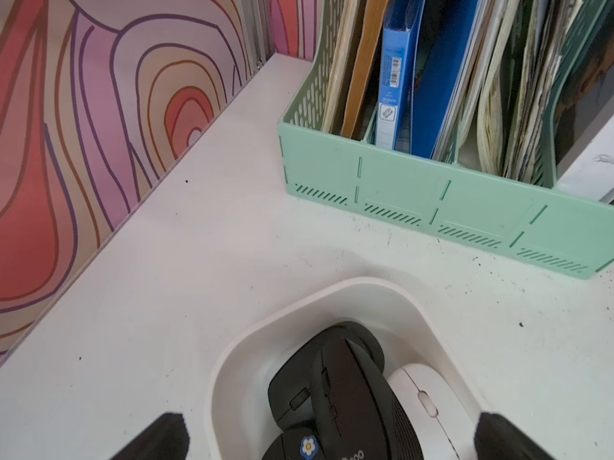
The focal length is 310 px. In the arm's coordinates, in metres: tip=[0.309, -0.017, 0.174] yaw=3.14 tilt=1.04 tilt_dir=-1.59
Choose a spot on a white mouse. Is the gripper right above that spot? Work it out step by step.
White mouse: at (428, 416)
Where the gripper would land: (323, 451)
Error right in the image ≈ 0.066 m
Error up in the image ≈ 0.017 m
Image right, in the arm's axes = (cos(yaw), sin(yaw)) = (cos(3.14), sin(3.14)) = (-1.000, 0.002)
Image up, in the arm's axes = (-sin(yaw), cos(yaw)) = (-0.002, -1.000)
Move = error right * image right + error up * image up = 0.066 * (-1.000, 0.002) + 0.017 * (-0.002, -1.000) = (-0.066, -0.017) m
Target = tip + move = (0.309, -0.017) + (-0.066, -0.017) = (0.243, -0.034) m
Length of the move = sqrt((-0.066)^2 + (-0.017)^2) = 0.068 m
Lined up (within 0.02 m)? 0.068 >= 0.02, so no
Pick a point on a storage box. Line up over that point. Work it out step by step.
Storage box: at (363, 285)
Where the gripper would land: (323, 451)
Error right in the image ≈ 0.031 m
Error up in the image ≈ 0.104 m
Image right, in the arm's axes = (cos(yaw), sin(yaw)) = (cos(3.14), sin(3.14)) = (-1.000, 0.002)
Image up, in the arm's axes = (-sin(yaw), cos(yaw)) = (-0.002, -1.000)
Move = error right * image right + error up * image up = 0.031 * (-1.000, 0.002) + 0.104 * (-0.002, -1.000) = (-0.031, -0.104) m
Target = tip + move = (0.309, -0.017) + (-0.031, -0.104) = (0.278, -0.121) m
Length of the move = sqrt((-0.031)^2 + (-0.104)^2) = 0.109 m
Lined up to begin with (within 0.02 m)? 0.109 >= 0.02, so no
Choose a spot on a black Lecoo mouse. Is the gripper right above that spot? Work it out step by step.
Black Lecoo mouse: at (363, 430)
Where the gripper would land: (323, 451)
Error right in the image ≈ 0.023 m
Error up in the image ≈ 0.009 m
Image right, in the arm's axes = (cos(yaw), sin(yaw)) = (cos(3.14), sin(3.14)) = (-1.000, 0.002)
Image up, in the arm's axes = (-sin(yaw), cos(yaw)) = (-0.002, -1.000)
Move = error right * image right + error up * image up = 0.023 * (-1.000, 0.002) + 0.009 * (-0.002, -1.000) = (-0.023, -0.009) m
Target = tip + move = (0.309, -0.017) + (-0.023, -0.009) = (0.286, -0.026) m
Length of the move = sqrt((-0.023)^2 + (-0.009)^2) = 0.025 m
Lined up (within 0.02 m)? 0.025 >= 0.02, so no
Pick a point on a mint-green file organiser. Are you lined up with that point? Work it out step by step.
Mint-green file organiser: at (459, 209)
Where the gripper would land: (323, 451)
Error right in the image ≈ 0.127 m
Error up in the image ≈ 0.182 m
Image right, in the arm's axes = (cos(yaw), sin(yaw)) = (cos(3.14), sin(3.14)) = (-1.000, 0.002)
Image up, in the arm's axes = (-sin(yaw), cos(yaw)) = (-0.002, -1.000)
Move = error right * image right + error up * image up = 0.127 * (-1.000, 0.002) + 0.182 * (-0.002, -1.000) = (-0.127, -0.182) m
Target = tip + move = (0.309, -0.017) + (-0.127, -0.182) = (0.182, -0.199) m
Length of the move = sqrt((-0.127)^2 + (-0.182)^2) = 0.222 m
Lined up (within 0.02 m)? 0.222 >= 0.02, so no
